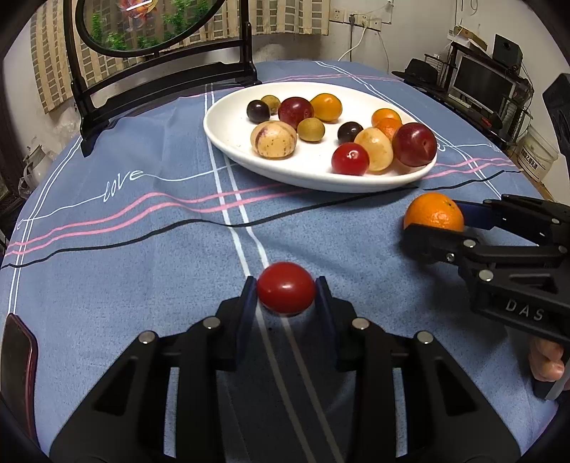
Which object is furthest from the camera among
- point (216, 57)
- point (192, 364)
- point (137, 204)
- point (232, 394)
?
point (216, 57)

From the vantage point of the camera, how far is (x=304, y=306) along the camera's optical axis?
10.7 cm

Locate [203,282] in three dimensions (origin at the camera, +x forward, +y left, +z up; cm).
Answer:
(12.6, 5.0, -3.5)

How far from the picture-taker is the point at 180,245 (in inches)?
5.45

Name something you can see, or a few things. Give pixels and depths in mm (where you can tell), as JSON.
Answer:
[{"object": "tablecloth", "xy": [125, 249], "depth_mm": 137}, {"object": "red cherry tomato", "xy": [286, 287], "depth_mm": 105}, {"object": "plate", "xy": [228, 132], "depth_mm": 213}, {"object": "dark phone", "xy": [16, 360]}]

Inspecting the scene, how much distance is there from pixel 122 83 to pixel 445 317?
1.256 m

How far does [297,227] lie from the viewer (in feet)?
0.504

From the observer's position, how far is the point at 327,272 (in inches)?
5.17

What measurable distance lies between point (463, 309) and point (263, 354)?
0.139 metres

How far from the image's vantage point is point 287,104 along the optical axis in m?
0.206

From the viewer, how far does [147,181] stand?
167mm

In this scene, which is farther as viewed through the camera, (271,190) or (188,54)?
(188,54)

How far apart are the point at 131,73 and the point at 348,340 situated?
1.551 feet

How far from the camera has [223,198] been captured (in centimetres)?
16.8

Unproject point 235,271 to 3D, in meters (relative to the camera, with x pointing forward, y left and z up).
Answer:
(0.132, 0.031, -0.028)

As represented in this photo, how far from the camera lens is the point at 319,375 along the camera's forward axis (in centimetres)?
9.3

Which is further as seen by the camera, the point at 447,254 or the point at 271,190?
the point at 271,190

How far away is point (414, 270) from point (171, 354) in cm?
15.0
